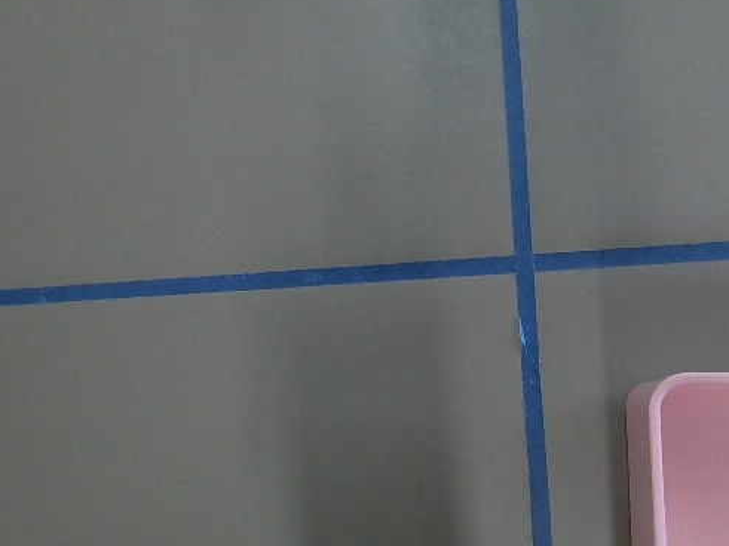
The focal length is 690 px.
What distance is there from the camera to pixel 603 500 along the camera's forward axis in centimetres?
35.6

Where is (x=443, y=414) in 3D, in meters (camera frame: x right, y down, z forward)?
(0.043, 0.078, 0.376)

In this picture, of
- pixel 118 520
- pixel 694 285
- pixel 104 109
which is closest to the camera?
pixel 694 285

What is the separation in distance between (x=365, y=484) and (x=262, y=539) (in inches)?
2.64

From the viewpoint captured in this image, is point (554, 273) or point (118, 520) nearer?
point (554, 273)

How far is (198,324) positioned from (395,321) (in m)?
0.117

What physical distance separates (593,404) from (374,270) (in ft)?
0.459

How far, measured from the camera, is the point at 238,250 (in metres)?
0.409

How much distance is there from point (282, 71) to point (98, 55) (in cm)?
12.1

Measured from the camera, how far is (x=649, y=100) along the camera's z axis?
37.1 centimetres

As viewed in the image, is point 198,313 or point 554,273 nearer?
point 554,273

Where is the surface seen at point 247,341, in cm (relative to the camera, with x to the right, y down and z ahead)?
(-6.8, 4.0, 40.2)

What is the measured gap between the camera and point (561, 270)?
37.1cm

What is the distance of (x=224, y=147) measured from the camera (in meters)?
0.417

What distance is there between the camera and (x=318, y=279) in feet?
1.304

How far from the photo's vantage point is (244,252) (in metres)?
0.408

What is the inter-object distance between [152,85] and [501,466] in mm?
306

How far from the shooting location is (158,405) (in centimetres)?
40.9

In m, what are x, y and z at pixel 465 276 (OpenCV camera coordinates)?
(0.057, 0.002, 0.381)

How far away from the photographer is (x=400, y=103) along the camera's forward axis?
0.399 m

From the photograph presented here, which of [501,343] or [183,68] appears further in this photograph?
[183,68]

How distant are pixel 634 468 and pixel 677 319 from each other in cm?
8.4

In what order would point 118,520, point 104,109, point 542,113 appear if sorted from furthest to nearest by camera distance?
point 104,109 → point 118,520 → point 542,113
